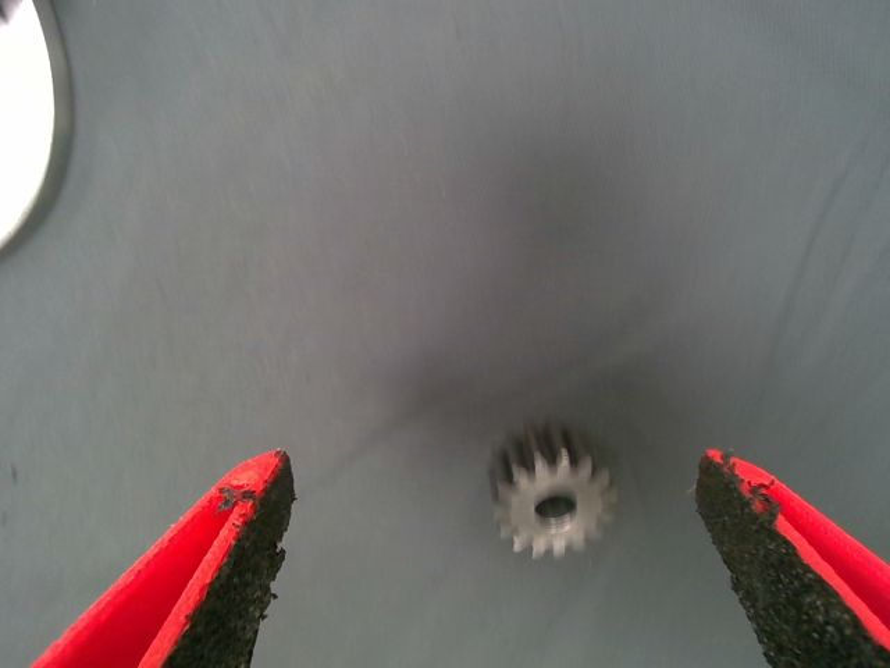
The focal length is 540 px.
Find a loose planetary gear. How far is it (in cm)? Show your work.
Position in the image: (552, 491)
Endpoints: (527, 427), (572, 550)
Apparent size = sqrt((572 - 527)^2 + (550 - 427)^2) = 131 px
Actual size ≈ 4.5 cm
Distance from the camera = focal length * actual size / apparent size = 540 * 4.5 / 131 = 18.5 cm
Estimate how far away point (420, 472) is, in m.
0.202
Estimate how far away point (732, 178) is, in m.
0.164
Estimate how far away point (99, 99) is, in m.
0.149
